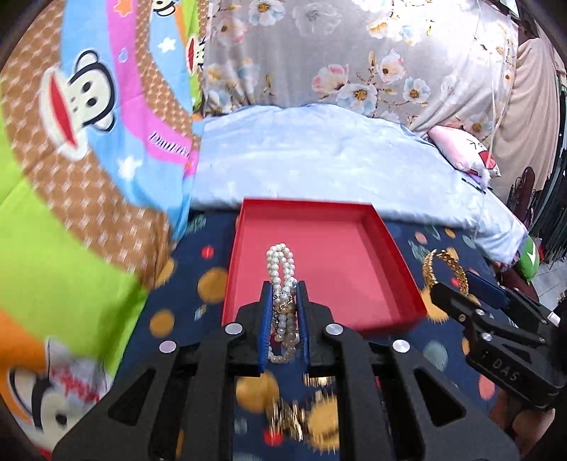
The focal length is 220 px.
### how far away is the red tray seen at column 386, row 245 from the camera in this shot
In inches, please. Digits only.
12.7

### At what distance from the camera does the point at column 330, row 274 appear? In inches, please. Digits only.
12.5

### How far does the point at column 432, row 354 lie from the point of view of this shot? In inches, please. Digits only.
8.3

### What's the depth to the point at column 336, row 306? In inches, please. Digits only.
10.9

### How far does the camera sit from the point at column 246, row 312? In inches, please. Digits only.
3.4

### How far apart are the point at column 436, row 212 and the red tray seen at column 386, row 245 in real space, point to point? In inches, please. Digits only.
9.3

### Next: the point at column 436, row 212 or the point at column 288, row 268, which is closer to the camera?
point at column 288, row 268

